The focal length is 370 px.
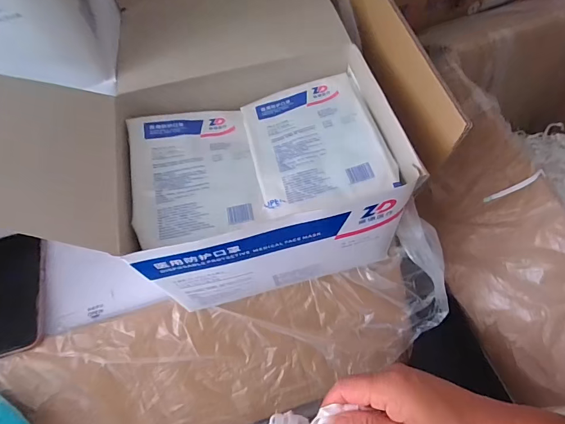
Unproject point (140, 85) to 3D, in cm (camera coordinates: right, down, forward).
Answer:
(-15.2, -13.6, 40.4)

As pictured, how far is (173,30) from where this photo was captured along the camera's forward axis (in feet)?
1.578

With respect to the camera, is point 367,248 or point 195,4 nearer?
point 367,248

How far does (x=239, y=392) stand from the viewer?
490 mm

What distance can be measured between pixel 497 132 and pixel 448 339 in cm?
33.3

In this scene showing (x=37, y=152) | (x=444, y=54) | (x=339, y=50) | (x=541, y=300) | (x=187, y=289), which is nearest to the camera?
(x=37, y=152)

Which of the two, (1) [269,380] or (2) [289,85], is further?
(1) [269,380]

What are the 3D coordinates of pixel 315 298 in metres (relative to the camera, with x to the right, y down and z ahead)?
(0.044, 0.113, 0.475)

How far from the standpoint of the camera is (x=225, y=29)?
46.7 centimetres

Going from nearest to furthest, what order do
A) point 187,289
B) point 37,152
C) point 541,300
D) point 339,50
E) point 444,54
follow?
point 37,152 → point 187,289 → point 339,50 → point 541,300 → point 444,54

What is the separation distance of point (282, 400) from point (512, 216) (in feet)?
1.360

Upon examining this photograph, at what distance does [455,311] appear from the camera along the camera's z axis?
0.557 meters

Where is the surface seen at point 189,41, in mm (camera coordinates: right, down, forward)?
(-113, -209, 458)

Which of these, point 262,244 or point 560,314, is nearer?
point 262,244

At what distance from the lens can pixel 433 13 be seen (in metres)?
0.788

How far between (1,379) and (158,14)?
48.7 centimetres

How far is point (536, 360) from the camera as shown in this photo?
46.8 cm

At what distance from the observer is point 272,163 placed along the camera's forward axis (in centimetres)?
37.5

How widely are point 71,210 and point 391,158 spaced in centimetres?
28.8

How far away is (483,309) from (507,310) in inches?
1.27

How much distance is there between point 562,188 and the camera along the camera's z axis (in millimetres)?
615

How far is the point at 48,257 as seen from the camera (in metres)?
0.502

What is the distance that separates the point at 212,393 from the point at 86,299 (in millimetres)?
205
